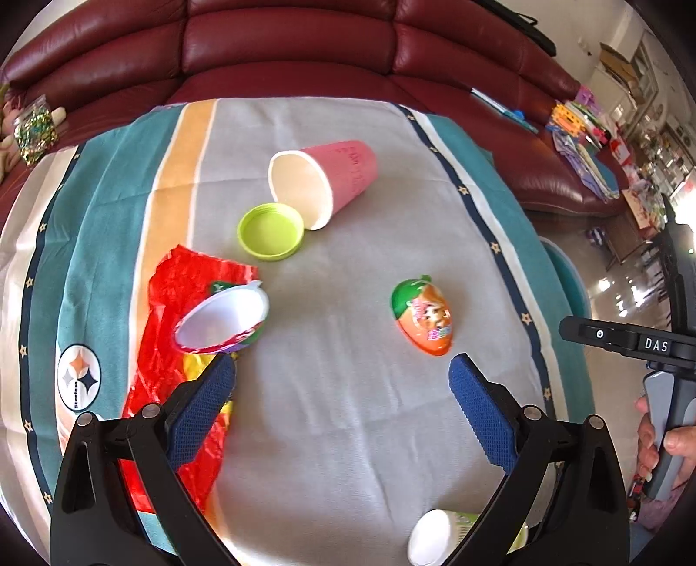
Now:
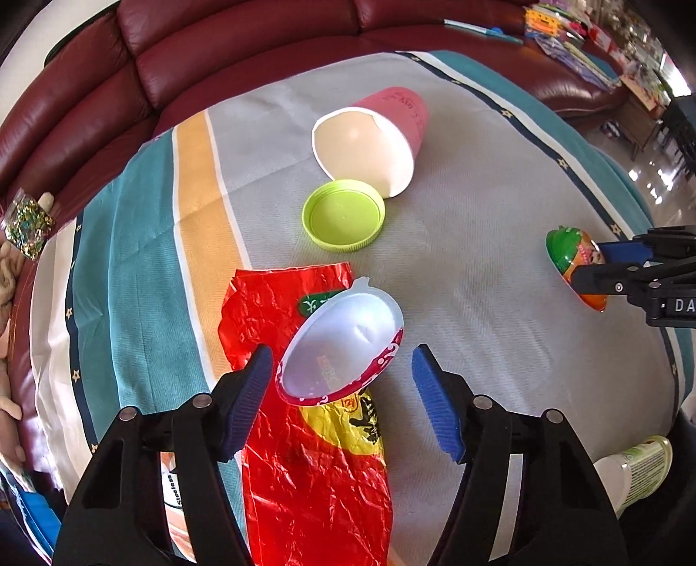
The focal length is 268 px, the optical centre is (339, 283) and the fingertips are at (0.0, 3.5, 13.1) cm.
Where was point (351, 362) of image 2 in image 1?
[223, 334]
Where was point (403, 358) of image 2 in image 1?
[271, 353]
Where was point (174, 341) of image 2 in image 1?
[117, 281]
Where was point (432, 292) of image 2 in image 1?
[311, 311]
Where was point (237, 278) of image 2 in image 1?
[175, 250]
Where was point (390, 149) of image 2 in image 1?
[322, 192]
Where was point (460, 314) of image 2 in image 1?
[327, 336]
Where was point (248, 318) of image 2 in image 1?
[172, 281]
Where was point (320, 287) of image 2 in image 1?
[229, 278]
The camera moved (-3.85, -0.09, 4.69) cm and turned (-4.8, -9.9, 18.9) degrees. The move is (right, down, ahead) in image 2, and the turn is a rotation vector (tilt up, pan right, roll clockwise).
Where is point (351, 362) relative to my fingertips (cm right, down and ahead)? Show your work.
Match in image 1: (223, 334)
Lens distortion: too large to triangulate
Depth: about 11.5 cm
Right of the camera = (x - centre x) * depth / focal length = (351 - 339) * 11.5 / 268 = 0.5 cm
Down from the camera = (y - centre y) * depth / focal length = (362 - 283) * 11.5 / 268 = 3.4 cm
Offset = (right, down, depth) - fingertips = (0.5, 3.4, 11.5) - (0.0, 3.5, 13.1) = (0.5, -0.1, -1.6) cm
Between the fingers? yes
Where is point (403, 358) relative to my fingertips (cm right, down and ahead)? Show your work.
Match in image 1: (271, 353)
Lens distortion: too large to triangulate
Depth: about 14.5 cm
Right of the camera: about 3.6 cm
Down from the camera: about 4.3 cm
Offset = (right, down, depth) - fingertips = (3.6, 4.3, 14.5) - (0.0, 3.5, 13.1) = (3.6, 0.8, 1.4) cm
Between the fingers? maybe
